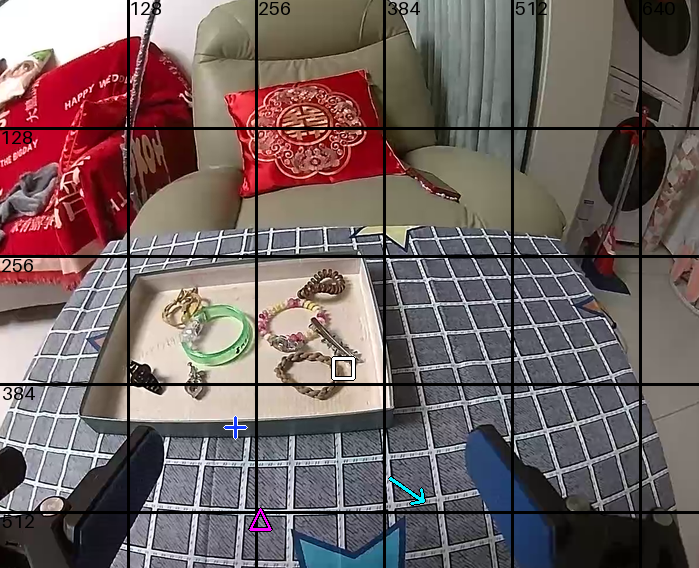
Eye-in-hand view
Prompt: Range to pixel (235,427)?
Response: 26.6 cm

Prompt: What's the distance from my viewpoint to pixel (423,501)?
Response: 24.1 cm

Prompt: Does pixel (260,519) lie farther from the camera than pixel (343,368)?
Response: nope

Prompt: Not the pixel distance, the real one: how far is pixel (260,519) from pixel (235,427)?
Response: 8.0 cm

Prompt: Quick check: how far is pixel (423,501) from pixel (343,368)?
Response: 14.7 cm

